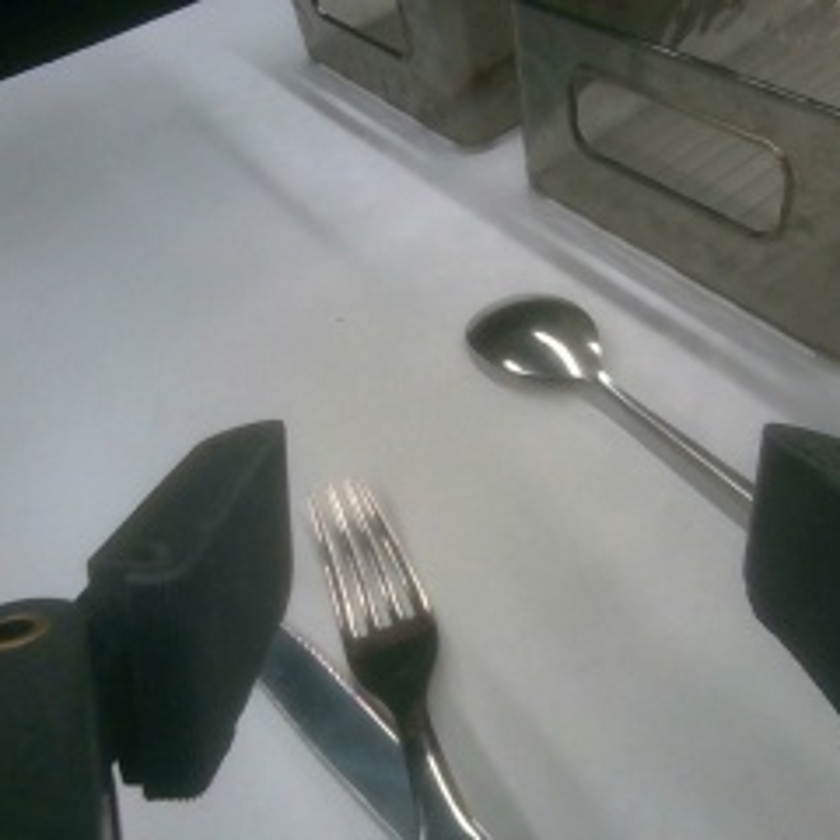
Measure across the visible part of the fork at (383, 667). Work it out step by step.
True size ≈ 2.1 cm
Opposite edges: (355, 675), (436, 654)
Apparent size = √((436 − 355)² + (675 − 654)²) = 84 px
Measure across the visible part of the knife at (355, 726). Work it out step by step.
True size ≈ 1.7 cm
Opposite edges: (320, 758), (377, 707)
Apparent size = √((377 − 320)² + (758 − 707)²) = 76 px
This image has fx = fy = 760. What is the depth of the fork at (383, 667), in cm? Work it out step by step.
Distance = focal length × true size / apparent size = 760 × 2.1 / 84 = 19.0 cm
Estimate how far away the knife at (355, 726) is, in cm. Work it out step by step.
Distance = focal length × true size / apparent size = 760 × 1.7 / 76 = 17.0 cm
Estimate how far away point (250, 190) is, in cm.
33.8
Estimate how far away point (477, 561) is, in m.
0.21
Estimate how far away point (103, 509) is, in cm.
23.6
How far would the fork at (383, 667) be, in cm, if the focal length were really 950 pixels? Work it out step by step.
Distance = focal length × true size / apparent size = 950 × 2.1 / 84 = 23.8 cm
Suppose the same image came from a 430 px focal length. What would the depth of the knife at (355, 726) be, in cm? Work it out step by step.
Distance = focal length × true size / apparent size = 430 × 1.7 / 76 = 9.6 cm
